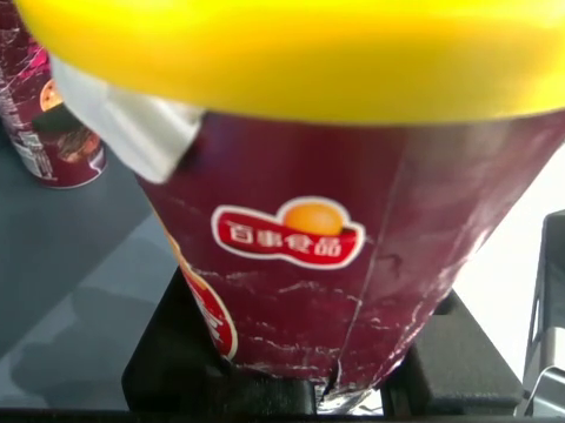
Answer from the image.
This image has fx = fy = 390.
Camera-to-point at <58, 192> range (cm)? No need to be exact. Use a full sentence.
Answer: The point at <58, 192> appears at a camera distance of 30 centimetres.
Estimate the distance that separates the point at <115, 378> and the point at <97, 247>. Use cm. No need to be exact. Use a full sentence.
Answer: The segment joining the point at <115, 378> and the point at <97, 247> has a length of 10 centimetres.
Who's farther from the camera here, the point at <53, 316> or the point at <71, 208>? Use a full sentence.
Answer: Looking at the point at <53, 316> and the point at <71, 208>, the one further back is the point at <71, 208>.
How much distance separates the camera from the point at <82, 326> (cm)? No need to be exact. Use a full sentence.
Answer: Looking through the camera, the point at <82, 326> is about 24 centimetres away.
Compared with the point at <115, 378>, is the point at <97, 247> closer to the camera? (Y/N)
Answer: N.
